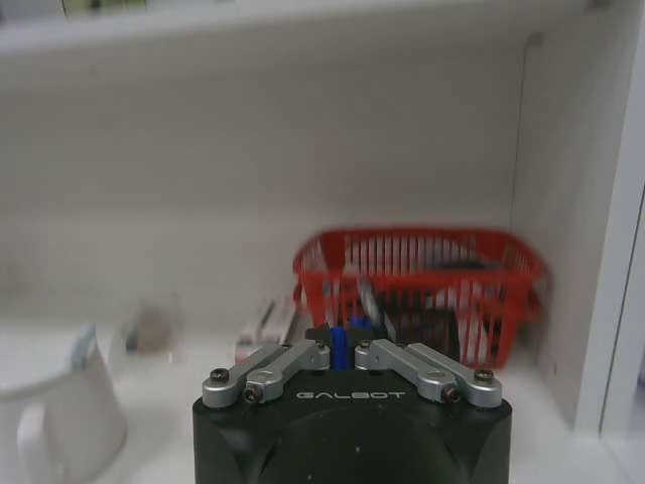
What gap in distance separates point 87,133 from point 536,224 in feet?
1.963

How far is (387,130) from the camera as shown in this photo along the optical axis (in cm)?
48.9

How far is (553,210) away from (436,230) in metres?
0.159

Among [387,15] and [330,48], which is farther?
[330,48]

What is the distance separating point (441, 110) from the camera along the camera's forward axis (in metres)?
0.470

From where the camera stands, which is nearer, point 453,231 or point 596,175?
point 596,175

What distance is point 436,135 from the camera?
48.0 cm

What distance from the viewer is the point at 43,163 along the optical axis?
1.958ft

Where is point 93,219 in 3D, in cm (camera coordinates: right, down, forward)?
(-34.8, -4.0, 60.8)

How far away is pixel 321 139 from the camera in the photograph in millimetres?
507

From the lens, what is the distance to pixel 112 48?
0.314 m

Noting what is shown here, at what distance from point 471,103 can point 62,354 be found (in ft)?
1.565

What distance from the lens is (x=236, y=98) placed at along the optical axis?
0.511 metres

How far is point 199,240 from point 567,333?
0.469 metres

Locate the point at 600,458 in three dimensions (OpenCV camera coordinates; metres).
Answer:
(0.207, 0.157, 0.289)

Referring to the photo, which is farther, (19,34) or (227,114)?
(227,114)

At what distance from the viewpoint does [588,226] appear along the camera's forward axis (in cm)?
29.0
